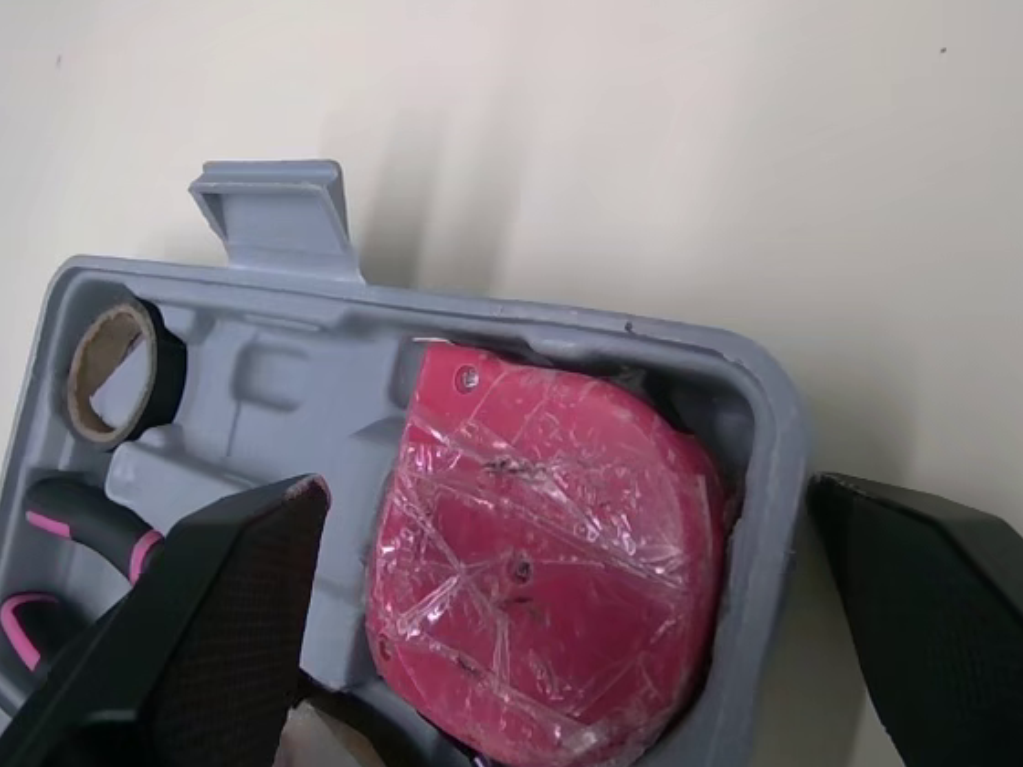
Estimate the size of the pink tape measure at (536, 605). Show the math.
Actual size ≈ 5.6 cm
Edges: (498, 760), (594, 378)
Apparent size = √((594 - 498)² + (760 - 378)²) = 394 px
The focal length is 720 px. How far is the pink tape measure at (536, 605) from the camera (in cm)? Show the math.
Depth = focal length · actual size / apparent size = 720 · 5.6 / 394 = 10.2 cm
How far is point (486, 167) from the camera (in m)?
0.14
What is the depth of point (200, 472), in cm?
16.3
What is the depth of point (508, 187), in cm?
13.7
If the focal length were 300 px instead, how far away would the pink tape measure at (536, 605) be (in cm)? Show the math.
Depth = focal length · actual size / apparent size = 300 · 5.6 / 394 = 4.3 cm
